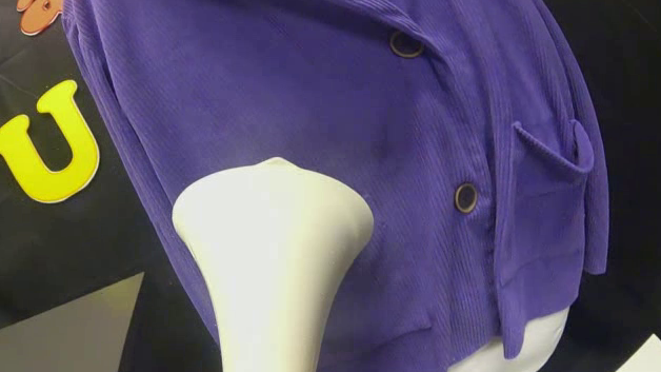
Q: does the cream garment steamer at (268, 297) sit closer to the lens than the white mannequin torso at (505, 366) does
A) No
B) Yes
A: B) Yes
Q: Give me the range from the camera to the purple corduroy jacket at (316, 97).
A) 8 inches
B) 6 inches
A: A) 8 inches
Q: Depth estimate for the surface at (360, 11), please.
A) 7 inches
B) 5 inches
A: A) 7 inches
Q: The surface at (236, 17) or the surface at (500, 265): which one is nearer the camera?
A) the surface at (236, 17)
B) the surface at (500, 265)
A: A) the surface at (236, 17)
Q: From the camera, how far is the surface at (405, 126)?
A) 9 inches
B) 24 inches
C) 15 inches
D) 41 inches
A: A) 9 inches
Q: Can you tell how far the surface at (481, 337) is from the camera?
A) 5 inches
B) 2 inches
C) 11 inches
A: C) 11 inches
Q: Does the gap between the lens and the surface at (108, 186) exceed 17 inches?
A) No
B) Yes
A: B) Yes
Q: What is the distance between the camera and the surface at (525, 350)?
A) 6 inches
B) 12 inches
A: B) 12 inches
